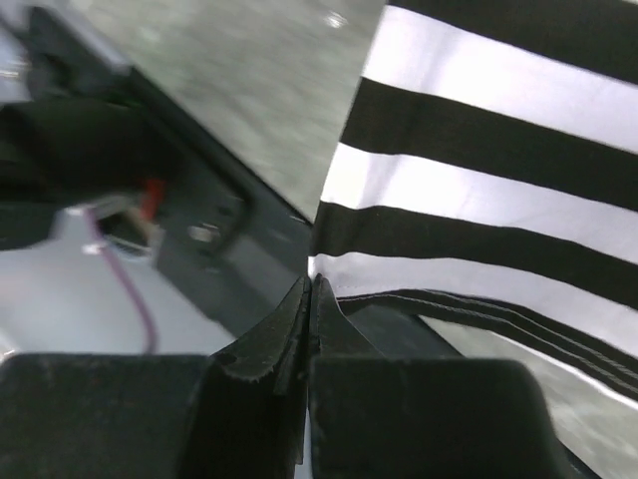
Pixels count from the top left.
**Question:** I'm wondering how far the spot at pixel (608, 176) is from the spot at pixel (392, 201). [centimeters]
**Answer:** roughly 8.4 cm

**Question:** Estimate the true distance between the spot at pixel (217, 301) and the spot at pixel (318, 63). [centimeters]
**Answer:** roughly 17.7 cm

**Question:** Can you tell how far the spot at pixel (392, 201) is from the camera? [centimeters]
**Answer:** roughly 18.1 cm

**Question:** What's the straight distance from the spot at pixel (324, 119) over to the spot at pixel (344, 20)? [centimeters]
**Answer:** roughly 4.4 cm

**Question:** In this picture, how far from the camera is the spot at pixel (217, 301)? [centimeters]
**Answer:** roughly 28.1 cm

